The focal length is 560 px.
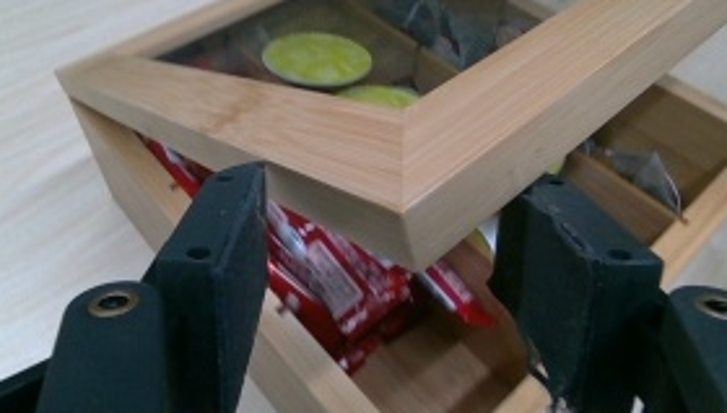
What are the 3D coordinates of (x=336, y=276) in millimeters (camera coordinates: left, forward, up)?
(10, 193, -24)

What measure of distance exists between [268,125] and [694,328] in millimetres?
105

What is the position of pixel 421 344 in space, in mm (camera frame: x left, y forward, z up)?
(-26, 255, -61)

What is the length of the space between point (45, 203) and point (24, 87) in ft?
0.359

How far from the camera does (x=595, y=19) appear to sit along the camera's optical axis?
142 mm

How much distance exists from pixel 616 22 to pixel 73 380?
5.37 inches

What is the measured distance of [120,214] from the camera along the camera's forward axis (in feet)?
0.979

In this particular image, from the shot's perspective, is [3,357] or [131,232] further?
[131,232]

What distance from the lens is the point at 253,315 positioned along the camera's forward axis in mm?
89

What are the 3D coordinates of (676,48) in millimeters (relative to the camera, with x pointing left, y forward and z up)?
(-78, 142, 40)

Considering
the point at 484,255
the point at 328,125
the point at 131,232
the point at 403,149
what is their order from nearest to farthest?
the point at 403,149
the point at 328,125
the point at 484,255
the point at 131,232

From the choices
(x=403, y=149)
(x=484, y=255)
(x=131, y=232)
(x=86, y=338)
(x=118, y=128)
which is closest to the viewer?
(x=86, y=338)

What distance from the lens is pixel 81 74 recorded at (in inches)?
9.27

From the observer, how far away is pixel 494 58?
136 millimetres

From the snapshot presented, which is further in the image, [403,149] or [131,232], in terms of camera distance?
[131,232]

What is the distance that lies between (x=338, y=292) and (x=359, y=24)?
0.535 feet

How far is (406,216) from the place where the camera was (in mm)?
90

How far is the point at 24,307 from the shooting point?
26.2 centimetres

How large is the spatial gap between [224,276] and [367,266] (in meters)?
0.125

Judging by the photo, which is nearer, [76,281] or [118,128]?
[118,128]

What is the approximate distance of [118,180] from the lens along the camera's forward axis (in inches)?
10.24

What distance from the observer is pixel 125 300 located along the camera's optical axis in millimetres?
69

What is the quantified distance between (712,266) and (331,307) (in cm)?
21.9
